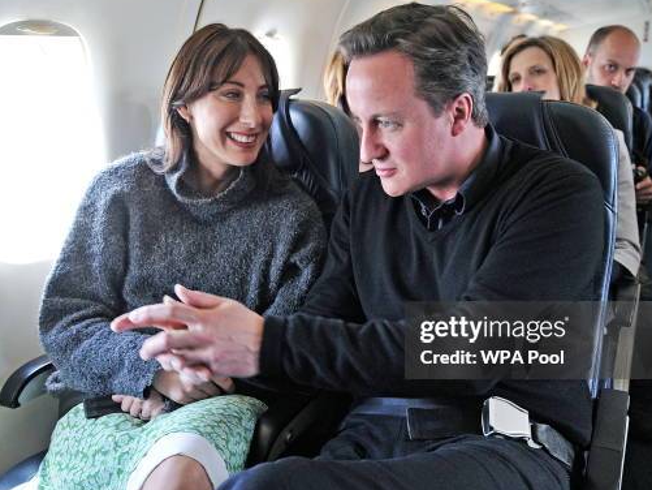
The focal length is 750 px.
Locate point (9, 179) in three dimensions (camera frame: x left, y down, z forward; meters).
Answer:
(1.08, -0.22, 2.57)

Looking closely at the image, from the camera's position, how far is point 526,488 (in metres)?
1.42

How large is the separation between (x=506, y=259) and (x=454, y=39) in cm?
48

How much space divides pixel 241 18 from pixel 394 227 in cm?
246

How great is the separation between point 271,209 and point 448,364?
801 millimetres

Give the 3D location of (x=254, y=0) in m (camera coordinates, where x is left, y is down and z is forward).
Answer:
(0.38, -1.29, 3.98)

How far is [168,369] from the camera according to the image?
71.8 inches

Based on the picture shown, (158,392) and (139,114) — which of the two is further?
(139,114)

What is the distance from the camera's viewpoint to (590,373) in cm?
172

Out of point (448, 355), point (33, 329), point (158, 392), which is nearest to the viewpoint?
point (448, 355)

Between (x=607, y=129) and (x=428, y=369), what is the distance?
84 cm

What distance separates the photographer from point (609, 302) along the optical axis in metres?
2.45

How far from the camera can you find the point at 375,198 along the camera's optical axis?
184 cm

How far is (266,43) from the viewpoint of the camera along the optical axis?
4603mm

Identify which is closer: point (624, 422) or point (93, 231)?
point (624, 422)

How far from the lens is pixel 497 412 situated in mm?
1502

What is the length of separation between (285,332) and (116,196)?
0.86 meters

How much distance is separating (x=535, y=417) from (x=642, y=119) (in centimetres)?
273

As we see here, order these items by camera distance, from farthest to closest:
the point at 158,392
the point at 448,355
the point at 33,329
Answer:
the point at 33,329, the point at 158,392, the point at 448,355

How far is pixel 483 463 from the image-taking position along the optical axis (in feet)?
4.64

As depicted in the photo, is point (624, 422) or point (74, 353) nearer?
point (624, 422)

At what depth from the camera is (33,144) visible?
267cm

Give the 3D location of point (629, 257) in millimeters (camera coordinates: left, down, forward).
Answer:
(-1029, 42, 2531)
